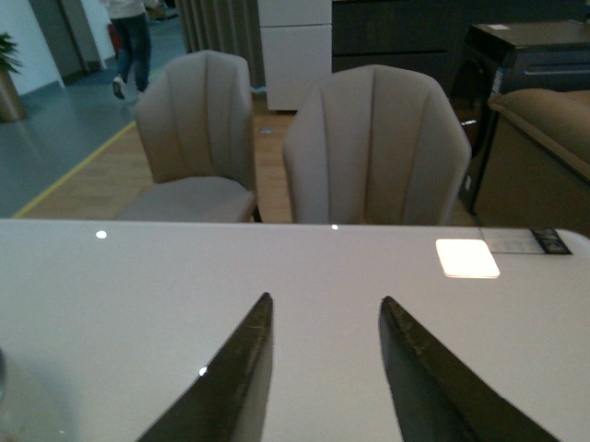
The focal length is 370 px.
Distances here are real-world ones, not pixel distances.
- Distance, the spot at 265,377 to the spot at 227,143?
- Roughly 134.6 cm
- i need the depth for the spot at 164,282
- Roughly 62.1 cm
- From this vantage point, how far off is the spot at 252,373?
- Roughly 7.1 cm
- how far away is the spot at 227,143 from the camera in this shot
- Roughly 136.6 cm
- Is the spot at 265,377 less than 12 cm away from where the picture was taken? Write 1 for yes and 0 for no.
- 1
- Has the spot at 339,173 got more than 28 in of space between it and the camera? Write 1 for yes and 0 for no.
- 1
